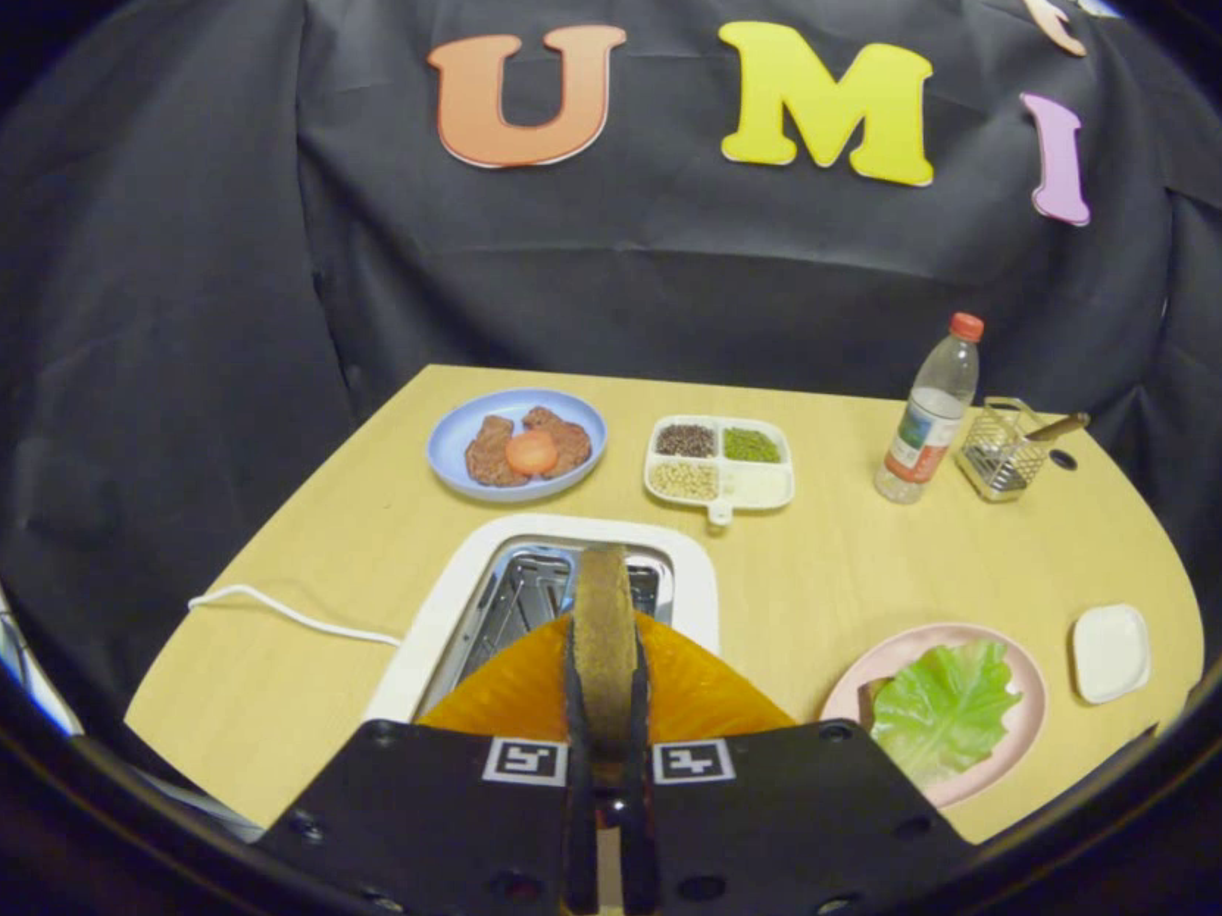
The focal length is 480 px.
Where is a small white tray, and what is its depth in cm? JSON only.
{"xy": [755, 481], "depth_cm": 46.1}
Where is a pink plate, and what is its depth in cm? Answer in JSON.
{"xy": [910, 643], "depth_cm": 26.0}
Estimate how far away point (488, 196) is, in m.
0.65
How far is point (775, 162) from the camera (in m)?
0.60
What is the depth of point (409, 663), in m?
0.13
